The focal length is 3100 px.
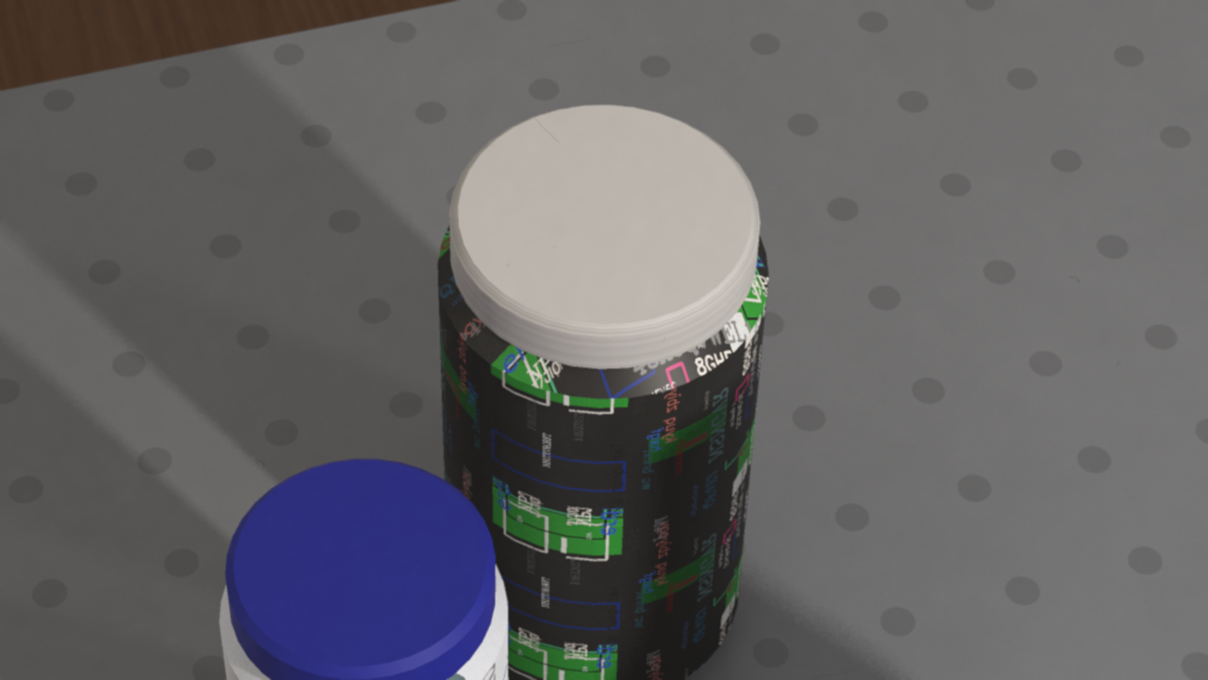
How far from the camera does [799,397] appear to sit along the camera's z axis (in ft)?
2.831

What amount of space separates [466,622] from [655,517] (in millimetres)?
77

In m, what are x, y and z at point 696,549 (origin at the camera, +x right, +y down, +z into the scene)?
(0.022, 0.051, 0.752)

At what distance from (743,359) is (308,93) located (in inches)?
10.45

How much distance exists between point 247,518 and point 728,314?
0.382 feet

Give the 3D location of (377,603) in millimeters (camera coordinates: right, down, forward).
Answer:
(-49, 57, 672)

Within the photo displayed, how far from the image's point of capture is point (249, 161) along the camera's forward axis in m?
0.915

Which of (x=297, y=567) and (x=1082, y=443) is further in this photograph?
(x=1082, y=443)

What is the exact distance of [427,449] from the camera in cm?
84.9

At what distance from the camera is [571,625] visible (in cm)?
76.4

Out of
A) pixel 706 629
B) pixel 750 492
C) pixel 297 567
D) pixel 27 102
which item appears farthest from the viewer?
pixel 27 102

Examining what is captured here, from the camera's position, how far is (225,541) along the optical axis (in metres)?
0.828

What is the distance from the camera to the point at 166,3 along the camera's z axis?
1.856 metres

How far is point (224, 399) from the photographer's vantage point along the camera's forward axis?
858mm

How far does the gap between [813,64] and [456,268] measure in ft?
0.894

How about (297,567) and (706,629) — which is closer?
(297,567)

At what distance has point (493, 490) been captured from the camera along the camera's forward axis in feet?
2.413

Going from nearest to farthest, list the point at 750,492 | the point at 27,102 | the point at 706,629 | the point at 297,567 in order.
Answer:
the point at 297,567 < the point at 706,629 < the point at 750,492 < the point at 27,102

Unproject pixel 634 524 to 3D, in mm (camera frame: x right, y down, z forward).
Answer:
(7, 44, 732)

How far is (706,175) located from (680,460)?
6.6 centimetres

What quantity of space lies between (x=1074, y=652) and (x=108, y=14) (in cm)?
115.3

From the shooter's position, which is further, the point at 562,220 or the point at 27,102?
the point at 27,102

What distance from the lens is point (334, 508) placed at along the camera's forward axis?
0.688 m
